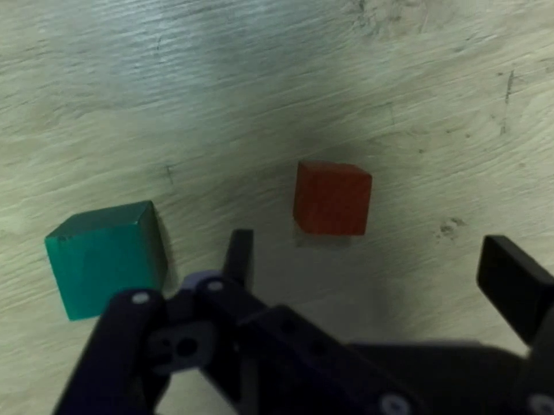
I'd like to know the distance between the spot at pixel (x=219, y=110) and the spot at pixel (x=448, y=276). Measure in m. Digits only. 0.203
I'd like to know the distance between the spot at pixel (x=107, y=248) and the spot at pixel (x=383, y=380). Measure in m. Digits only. 0.187
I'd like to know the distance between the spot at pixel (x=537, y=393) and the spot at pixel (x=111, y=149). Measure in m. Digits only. 0.248
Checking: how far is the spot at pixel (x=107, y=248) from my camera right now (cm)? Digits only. 22.6
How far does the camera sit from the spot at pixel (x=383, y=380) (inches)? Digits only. 2.9
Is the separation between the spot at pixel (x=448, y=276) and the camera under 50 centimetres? yes
